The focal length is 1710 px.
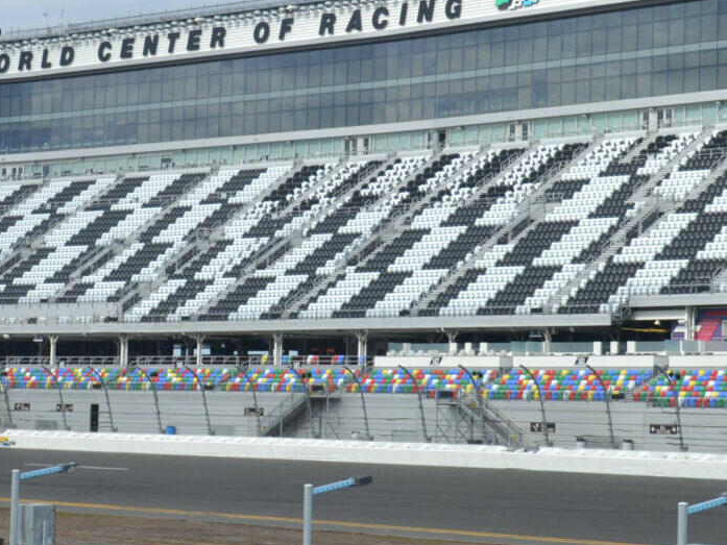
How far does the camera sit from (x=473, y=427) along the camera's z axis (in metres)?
65.3

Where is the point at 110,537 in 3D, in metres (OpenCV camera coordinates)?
(-7.51, 7.84, 50.00)

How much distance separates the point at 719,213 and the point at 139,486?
30.2m

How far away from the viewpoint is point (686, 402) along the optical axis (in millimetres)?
59995

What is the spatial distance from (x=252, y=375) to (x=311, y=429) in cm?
464

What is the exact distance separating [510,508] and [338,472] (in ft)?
30.9

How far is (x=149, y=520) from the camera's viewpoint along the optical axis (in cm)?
5337

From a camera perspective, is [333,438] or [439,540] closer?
[439,540]

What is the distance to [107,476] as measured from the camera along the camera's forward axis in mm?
62583

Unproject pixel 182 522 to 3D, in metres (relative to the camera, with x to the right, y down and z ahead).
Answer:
(-5.65, 7.79, 52.66)

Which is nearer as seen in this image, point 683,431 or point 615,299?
point 683,431

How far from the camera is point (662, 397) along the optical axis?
60545 mm

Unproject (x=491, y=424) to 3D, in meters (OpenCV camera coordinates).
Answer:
(4.88, 5.81, 65.00)

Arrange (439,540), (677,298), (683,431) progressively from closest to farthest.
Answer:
1. (439,540)
2. (683,431)
3. (677,298)

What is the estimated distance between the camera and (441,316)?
76.7m

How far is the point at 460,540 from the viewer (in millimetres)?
48796

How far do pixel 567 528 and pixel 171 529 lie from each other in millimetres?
11896

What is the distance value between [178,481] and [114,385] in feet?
53.4

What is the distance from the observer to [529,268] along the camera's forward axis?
78.0m

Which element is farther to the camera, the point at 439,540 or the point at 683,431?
the point at 683,431

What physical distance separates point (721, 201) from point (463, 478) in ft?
80.7

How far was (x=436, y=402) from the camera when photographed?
66680mm

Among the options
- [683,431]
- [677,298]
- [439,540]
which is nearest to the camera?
[439,540]
